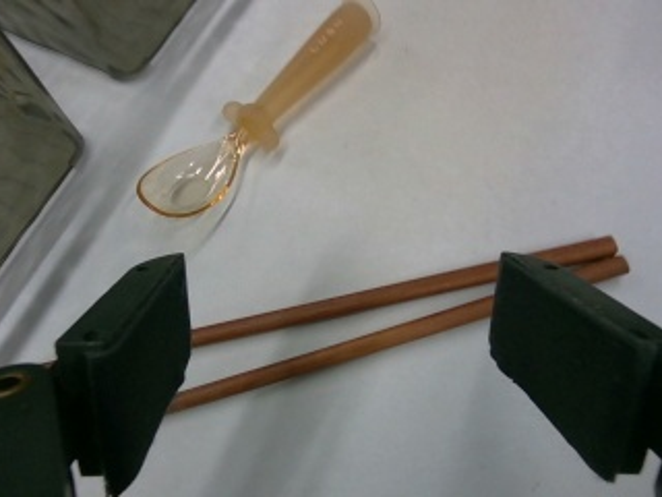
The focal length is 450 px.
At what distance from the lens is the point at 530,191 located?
0.600 ft

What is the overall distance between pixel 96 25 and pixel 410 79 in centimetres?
12.9

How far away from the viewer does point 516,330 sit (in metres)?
0.091

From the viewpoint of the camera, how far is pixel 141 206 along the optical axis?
0.172 metres

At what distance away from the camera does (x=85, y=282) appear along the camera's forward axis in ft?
0.526

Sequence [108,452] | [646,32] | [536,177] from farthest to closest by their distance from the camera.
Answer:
1. [646,32]
2. [536,177]
3. [108,452]

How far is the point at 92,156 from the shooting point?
179 mm

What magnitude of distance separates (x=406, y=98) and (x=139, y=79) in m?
0.118

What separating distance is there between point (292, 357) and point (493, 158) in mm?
114

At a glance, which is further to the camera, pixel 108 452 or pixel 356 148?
pixel 356 148

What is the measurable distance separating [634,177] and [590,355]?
0.147 m

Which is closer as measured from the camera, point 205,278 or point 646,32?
point 205,278

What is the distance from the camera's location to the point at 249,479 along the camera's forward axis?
0.141 m

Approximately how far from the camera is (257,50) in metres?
0.202

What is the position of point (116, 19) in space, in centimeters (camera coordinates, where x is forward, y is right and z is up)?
(16.7, -8.2, 8.8)

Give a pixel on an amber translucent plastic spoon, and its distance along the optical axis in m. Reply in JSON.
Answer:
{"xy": [267, 119], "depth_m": 0.176}

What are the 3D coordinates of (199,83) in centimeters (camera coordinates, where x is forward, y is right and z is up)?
(19.4, -5.8, 7.2)

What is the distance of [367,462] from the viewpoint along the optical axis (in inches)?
5.69
